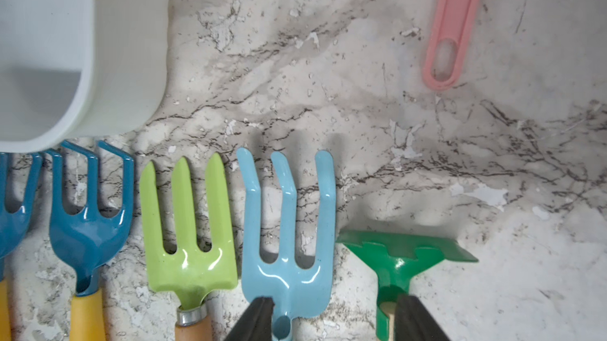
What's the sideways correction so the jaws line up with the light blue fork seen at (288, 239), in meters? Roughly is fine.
0.03 meters to the left
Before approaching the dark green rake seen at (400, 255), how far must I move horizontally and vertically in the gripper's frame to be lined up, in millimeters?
41 millimeters to the right, 29 millimeters down
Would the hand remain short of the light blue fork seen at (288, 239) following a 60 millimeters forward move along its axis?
yes
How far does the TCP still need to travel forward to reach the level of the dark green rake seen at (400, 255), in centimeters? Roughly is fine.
6 centimeters
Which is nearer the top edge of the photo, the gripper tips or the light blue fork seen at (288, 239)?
the light blue fork seen at (288, 239)
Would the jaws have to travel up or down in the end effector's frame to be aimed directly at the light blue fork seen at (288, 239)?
down
